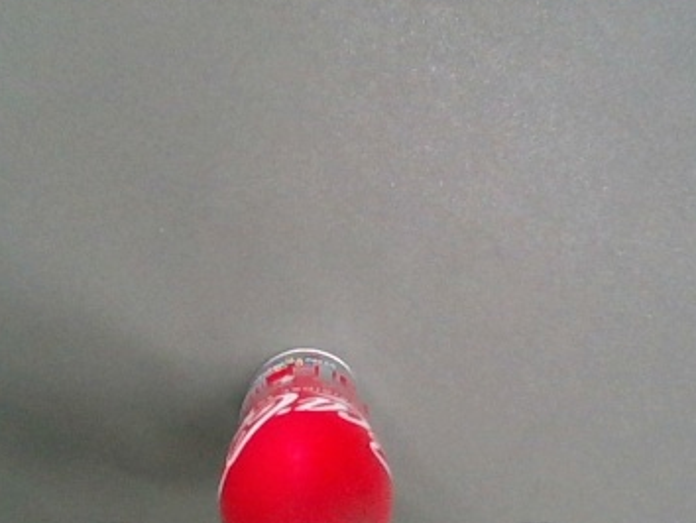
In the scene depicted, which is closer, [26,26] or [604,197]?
[26,26]

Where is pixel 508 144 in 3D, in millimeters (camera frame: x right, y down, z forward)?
(69, -50, 327)

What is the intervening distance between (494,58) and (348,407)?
0.17 m

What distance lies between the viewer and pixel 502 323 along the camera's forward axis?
331 millimetres

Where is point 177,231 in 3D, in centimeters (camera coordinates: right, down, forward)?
(-7.0, -1.2, 31.6)

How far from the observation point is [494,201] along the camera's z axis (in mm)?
328

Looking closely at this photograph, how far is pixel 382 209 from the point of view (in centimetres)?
32.3

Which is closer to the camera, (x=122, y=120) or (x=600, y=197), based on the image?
(x=122, y=120)

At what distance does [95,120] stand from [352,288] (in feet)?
0.41

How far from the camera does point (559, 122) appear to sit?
32.8 centimetres

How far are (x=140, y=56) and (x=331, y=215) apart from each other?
0.10 metres

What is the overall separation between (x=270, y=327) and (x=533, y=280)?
0.382 ft

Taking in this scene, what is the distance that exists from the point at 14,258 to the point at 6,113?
0.06 m

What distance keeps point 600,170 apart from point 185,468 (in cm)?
22.1

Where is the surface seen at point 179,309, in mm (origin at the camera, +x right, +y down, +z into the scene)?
(-70, 20, 318)

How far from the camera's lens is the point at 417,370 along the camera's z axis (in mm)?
328

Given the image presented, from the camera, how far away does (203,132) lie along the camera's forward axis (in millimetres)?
315

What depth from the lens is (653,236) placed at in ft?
1.10

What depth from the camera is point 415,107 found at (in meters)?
0.32

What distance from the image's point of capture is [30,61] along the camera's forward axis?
1.010 ft
